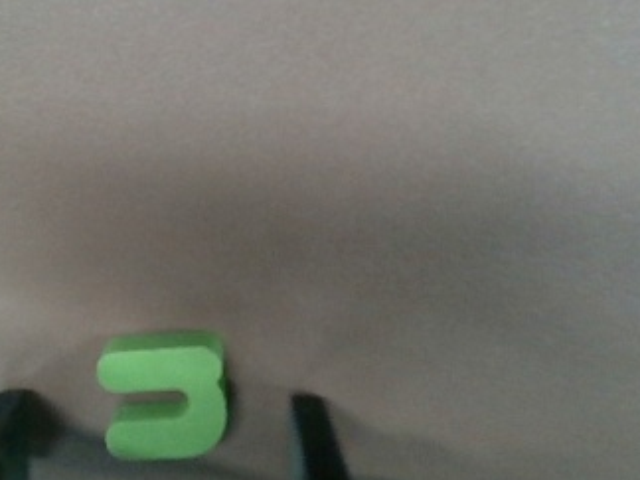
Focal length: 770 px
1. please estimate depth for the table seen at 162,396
0.155 m or so.
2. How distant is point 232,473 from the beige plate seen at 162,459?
roughly 0.015 m
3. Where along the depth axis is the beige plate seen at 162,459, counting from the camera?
0.160 m.
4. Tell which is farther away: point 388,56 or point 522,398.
Farther: point 522,398
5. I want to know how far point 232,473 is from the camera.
Around 0.163 m.
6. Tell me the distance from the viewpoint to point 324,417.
About 0.151 m from the camera.
